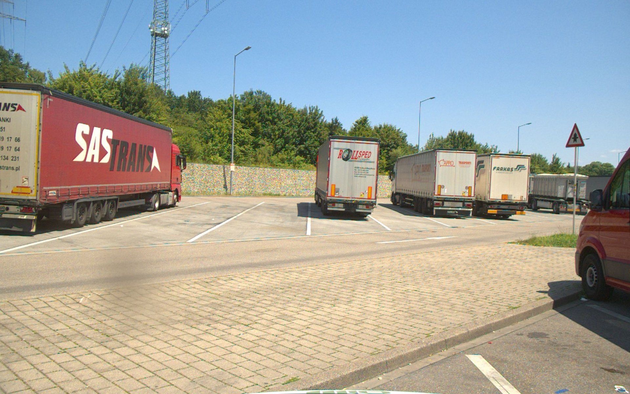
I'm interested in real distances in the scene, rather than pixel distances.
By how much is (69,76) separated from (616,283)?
1791 inches

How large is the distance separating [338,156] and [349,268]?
17.1 meters

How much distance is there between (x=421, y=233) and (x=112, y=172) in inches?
467

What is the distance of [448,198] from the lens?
32075 millimetres

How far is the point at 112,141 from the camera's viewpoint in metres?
19.7

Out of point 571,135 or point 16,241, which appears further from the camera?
point 571,135

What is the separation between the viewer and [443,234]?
66.0ft

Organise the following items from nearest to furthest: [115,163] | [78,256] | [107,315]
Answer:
[107,315]
[78,256]
[115,163]

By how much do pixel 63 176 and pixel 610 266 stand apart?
14682mm

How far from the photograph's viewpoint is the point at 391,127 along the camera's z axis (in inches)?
2962

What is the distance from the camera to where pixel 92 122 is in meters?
17.9

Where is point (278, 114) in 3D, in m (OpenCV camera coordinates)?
(-4.56, -8.21, 57.49)

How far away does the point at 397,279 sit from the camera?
28.5 ft

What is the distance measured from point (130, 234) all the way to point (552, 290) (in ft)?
41.5

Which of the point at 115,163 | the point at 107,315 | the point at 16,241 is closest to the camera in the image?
the point at 107,315

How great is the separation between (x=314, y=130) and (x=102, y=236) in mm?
46402

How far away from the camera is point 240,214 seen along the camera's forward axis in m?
26.4

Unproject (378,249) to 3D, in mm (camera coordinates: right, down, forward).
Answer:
(1544, 1405, 13971)

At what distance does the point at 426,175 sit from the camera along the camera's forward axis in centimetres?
3424

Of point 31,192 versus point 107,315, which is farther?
point 31,192

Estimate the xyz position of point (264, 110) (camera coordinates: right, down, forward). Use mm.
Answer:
(-5956, -8488, 56730)

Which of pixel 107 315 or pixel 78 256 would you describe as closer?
pixel 107 315

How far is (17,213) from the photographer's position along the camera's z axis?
14.9 m
